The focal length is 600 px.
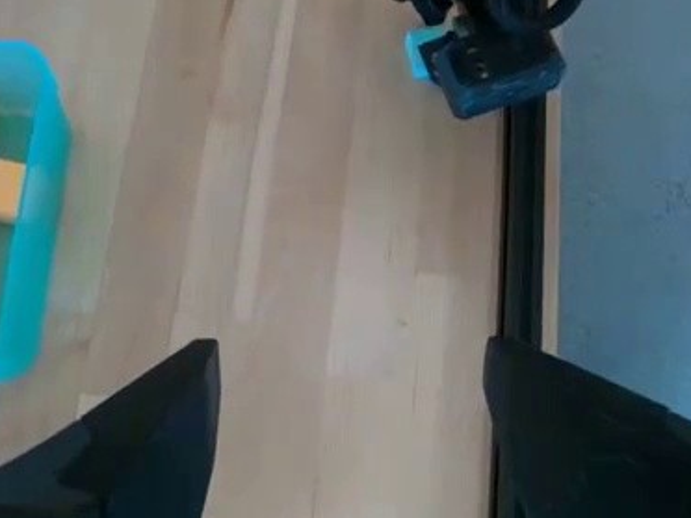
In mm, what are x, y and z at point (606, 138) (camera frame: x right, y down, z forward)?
(542, -252, 1322)

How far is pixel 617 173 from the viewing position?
1.305 metres

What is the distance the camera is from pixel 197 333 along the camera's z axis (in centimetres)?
35.2

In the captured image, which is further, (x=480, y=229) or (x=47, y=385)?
(x=480, y=229)

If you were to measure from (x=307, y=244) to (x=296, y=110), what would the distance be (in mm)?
92

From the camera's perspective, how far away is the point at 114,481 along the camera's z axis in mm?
60

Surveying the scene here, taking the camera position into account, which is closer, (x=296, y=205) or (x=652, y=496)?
(x=652, y=496)

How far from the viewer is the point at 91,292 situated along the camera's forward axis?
0.350 m

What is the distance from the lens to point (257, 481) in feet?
1.098

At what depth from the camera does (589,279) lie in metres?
1.242

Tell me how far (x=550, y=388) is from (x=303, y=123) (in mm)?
333

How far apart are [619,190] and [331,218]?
108.2cm

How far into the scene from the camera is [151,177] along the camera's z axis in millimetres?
373

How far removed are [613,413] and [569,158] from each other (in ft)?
4.303

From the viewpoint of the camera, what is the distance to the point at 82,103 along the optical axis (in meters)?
0.380

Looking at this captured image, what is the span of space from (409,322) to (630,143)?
1.139m

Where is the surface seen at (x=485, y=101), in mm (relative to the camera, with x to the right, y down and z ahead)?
(70, -80, 317)

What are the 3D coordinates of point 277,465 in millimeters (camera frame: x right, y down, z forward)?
(-39, 117, 338)

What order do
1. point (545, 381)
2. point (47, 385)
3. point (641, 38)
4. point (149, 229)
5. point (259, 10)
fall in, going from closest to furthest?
point (545, 381) < point (47, 385) < point (149, 229) < point (259, 10) < point (641, 38)

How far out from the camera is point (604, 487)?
0.235 feet

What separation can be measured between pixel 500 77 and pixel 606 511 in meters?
0.266

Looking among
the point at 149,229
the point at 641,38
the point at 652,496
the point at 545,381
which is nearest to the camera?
the point at 652,496

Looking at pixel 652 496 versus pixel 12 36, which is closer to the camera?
pixel 652 496
